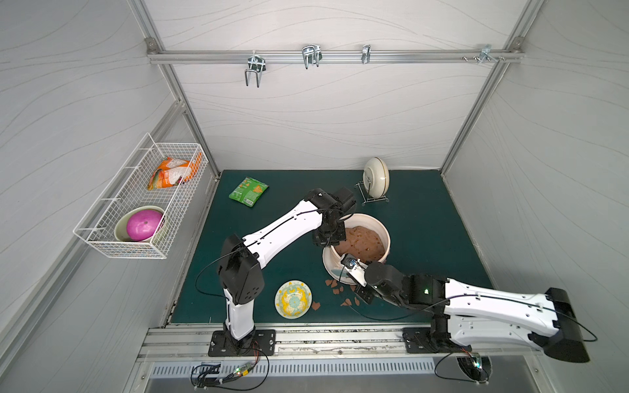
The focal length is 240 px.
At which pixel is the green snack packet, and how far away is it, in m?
(248, 192), 1.114 m
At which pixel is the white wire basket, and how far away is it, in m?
(141, 215), 0.593 m
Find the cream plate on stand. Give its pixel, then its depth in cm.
(376, 176), 99.0 cm
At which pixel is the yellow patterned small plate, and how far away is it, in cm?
(293, 297), 83.1 cm
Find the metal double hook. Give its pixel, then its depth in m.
(256, 63), 0.796 m
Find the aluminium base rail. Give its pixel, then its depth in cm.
(160, 343), 76.2 cm
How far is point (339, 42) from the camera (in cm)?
81.0
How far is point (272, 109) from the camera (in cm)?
99.4
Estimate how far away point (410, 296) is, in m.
0.532
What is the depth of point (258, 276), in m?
0.472
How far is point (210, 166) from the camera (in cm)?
119.0
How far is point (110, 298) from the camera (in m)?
0.634
